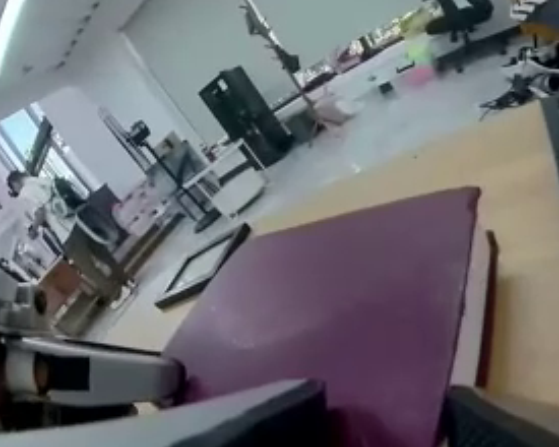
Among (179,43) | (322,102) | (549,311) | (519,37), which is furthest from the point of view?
(179,43)

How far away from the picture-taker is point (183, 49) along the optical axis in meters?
3.65

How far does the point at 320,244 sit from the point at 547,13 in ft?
6.18

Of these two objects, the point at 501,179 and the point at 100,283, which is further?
the point at 100,283

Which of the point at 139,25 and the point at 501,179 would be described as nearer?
the point at 501,179

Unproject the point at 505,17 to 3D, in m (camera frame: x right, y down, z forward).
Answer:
(1.873, -1.974, 2.019)

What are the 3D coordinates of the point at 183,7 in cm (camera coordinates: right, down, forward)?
(-122.9, -243.8, 332.1)

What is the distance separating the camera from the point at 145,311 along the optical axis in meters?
0.60

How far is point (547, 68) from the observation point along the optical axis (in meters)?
1.00

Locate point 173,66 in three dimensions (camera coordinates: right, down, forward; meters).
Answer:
(-1.397, -1.935, 3.817)

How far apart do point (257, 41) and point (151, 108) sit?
1.79 m

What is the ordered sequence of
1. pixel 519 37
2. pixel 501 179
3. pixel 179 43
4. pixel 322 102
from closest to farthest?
pixel 501 179
pixel 519 37
pixel 322 102
pixel 179 43

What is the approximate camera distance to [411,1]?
97.75 inches

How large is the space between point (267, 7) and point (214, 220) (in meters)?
2.28

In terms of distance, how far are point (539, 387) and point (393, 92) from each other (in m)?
3.08

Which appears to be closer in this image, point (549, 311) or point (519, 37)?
point (549, 311)

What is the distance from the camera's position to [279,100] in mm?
3663

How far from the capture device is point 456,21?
6.578ft

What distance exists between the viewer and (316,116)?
3.03 meters

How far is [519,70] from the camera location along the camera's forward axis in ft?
3.88

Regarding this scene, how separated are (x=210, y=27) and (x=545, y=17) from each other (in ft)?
10.99

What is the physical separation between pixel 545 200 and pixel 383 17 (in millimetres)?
3339

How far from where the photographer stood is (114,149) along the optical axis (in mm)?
4191
